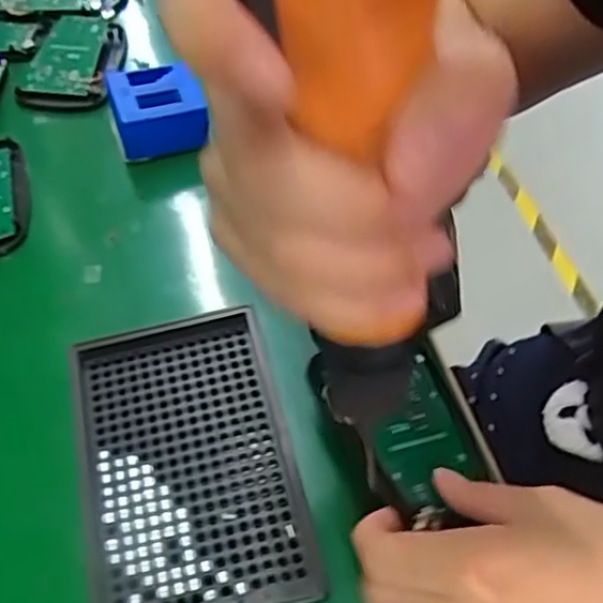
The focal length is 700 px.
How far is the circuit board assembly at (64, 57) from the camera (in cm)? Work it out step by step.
Opposite edges: (26, 64), (123, 64)
Real span: about 6.7 cm
Span in the image = 123 - 26 = 97 px
Distance from the camera = focal length * real span / span in the image = 700 * 6.7 / 97 = 48.4 cm
